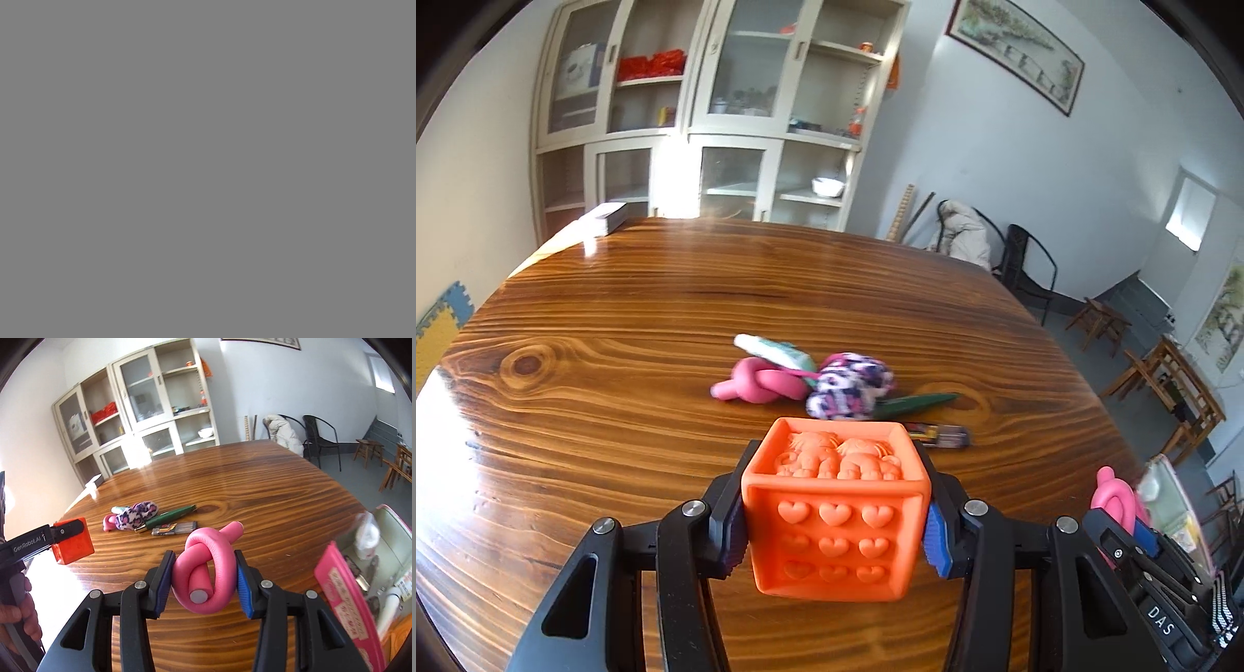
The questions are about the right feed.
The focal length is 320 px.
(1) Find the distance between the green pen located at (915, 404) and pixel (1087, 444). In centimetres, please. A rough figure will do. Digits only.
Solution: 29
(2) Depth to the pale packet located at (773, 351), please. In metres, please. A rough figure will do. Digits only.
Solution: 0.26
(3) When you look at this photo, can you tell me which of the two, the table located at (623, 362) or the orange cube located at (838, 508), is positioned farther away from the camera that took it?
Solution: table
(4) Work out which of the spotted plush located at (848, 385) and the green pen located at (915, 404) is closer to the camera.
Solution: spotted plush
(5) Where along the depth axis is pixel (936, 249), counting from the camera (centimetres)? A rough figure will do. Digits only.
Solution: 178
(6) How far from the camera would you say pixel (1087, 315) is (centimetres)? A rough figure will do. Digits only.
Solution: 277
